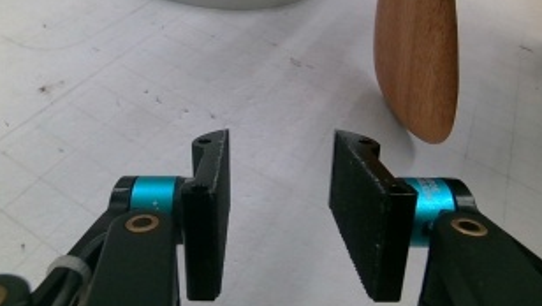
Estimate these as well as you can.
estimated depth of the spot at (467, 264): 62 millimetres
the spatula blade at (417, 41)–the spot at (467, 264) distance: 143 millimetres
closer to camera (the spatula blade at (417, 41) vs the spot at (405, 136)): the spatula blade at (417, 41)
depth offset the spot at (80, 57) relative to the spot at (69, 176): 49 millimetres
depth of the spot at (0, 182): 154 millimetres
